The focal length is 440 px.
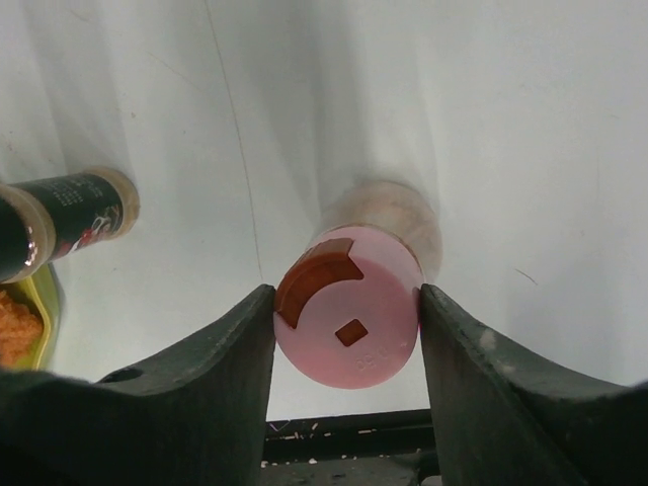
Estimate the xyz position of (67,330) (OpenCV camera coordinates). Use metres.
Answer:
(-0.158, 0.054, 0.277)

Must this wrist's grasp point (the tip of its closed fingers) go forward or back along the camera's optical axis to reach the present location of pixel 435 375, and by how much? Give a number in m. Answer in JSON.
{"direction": "back", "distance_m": 0.047}

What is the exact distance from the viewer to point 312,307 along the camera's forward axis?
134mm

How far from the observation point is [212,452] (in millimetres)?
70

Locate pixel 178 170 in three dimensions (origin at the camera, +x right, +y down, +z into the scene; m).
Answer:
(-0.079, -0.039, 0.242)

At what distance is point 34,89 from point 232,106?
108mm

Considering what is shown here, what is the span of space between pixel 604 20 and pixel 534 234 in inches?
4.22

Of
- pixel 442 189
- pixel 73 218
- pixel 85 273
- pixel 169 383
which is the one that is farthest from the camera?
pixel 85 273

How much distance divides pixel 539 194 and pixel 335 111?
115 millimetres

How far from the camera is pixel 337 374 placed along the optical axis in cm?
13.9

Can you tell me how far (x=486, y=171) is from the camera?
22.1 cm

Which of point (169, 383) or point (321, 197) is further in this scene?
point (321, 197)

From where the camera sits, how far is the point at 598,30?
0.652 ft

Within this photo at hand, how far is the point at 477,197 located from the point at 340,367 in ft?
0.43

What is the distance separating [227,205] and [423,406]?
16.8 centimetres

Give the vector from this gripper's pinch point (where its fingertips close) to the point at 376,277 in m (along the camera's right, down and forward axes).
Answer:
(0.007, -0.007, -0.020)

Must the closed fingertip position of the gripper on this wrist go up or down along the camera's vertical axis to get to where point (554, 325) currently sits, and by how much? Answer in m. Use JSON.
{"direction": "down", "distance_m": 0.029}

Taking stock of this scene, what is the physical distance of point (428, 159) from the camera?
0.734ft

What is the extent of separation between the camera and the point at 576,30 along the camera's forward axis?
200 millimetres

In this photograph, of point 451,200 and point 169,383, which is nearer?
point 169,383

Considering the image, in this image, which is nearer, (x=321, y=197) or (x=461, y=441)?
(x=461, y=441)

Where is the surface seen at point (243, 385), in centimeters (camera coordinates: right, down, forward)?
(-1.6, 2.9, 8.9)

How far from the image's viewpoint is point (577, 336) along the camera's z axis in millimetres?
238

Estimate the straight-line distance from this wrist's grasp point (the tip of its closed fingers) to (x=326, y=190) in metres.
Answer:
0.10

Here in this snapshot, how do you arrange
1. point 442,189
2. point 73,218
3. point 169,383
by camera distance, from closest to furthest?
point 169,383, point 73,218, point 442,189

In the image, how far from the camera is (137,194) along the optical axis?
248mm

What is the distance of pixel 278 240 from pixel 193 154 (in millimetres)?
65
